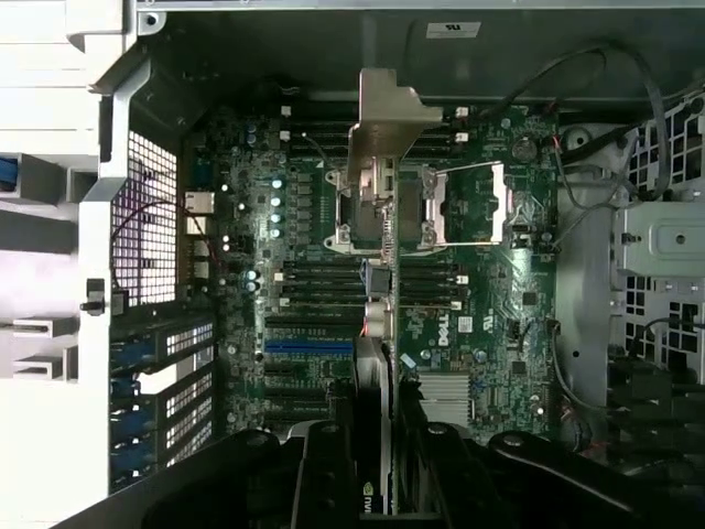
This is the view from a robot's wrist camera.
[request] At which pixel can you see the gpu, and how far away, in inches?
[reply] (x=375, y=364), 6 in
[request] Point to the green motherboard, then give the depth in inches.
[reply] (x=484, y=320), 14 in
[request] I'd like to know the distance between pixel (x=188, y=260) and pixel (x=87, y=439). Tell me briefly.
[reply] About 6 in apart.
[request] Determine whether pixel (x=495, y=365) is located at a distance greater than 6 in from the camera. (Y/N)
[reply] Y
